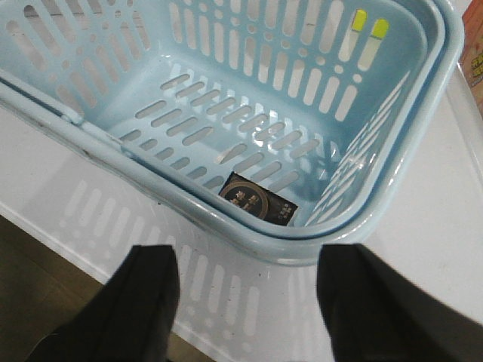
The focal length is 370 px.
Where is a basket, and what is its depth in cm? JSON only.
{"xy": [304, 97], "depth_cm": 40.0}
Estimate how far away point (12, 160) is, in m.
0.410
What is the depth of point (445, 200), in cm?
39.0
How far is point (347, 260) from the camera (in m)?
0.104
